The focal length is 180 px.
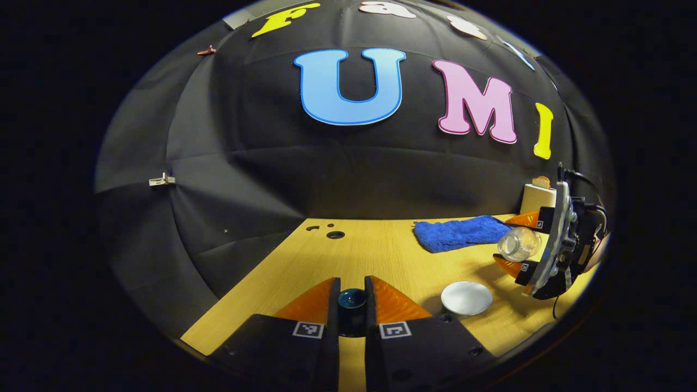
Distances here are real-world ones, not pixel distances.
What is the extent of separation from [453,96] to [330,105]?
0.375 meters

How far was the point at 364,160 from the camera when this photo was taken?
0.505 meters

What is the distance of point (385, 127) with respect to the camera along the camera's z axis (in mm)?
450

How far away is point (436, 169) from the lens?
49.4 centimetres

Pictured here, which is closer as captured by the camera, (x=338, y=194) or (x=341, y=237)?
(x=341, y=237)

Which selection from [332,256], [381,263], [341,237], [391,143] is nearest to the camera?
[381,263]

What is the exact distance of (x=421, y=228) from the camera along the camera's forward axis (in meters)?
0.499

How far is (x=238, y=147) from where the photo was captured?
0.497m

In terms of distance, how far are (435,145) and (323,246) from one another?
0.470 meters

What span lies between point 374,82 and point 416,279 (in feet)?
1.870

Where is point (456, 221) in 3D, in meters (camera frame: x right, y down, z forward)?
(0.356, 0.085, 0.496)

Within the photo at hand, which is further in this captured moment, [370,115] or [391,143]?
[391,143]

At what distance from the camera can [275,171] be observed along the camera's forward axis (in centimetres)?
53.9

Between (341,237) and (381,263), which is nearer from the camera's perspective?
(381,263)

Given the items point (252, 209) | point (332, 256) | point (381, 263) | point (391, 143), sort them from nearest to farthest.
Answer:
1. point (381, 263)
2. point (332, 256)
3. point (391, 143)
4. point (252, 209)

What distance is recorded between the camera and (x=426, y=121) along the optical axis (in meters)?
0.426

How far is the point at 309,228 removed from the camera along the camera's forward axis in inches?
23.16

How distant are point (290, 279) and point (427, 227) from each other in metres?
0.410

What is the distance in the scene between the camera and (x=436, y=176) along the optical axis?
0.505 meters

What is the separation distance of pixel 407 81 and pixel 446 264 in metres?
0.560

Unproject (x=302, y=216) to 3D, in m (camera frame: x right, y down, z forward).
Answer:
(-0.172, 0.075, 0.629)

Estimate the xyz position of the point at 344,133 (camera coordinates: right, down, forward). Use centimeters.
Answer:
(-1.1, -21.6, 46.8)

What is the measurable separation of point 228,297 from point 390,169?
55.3 cm
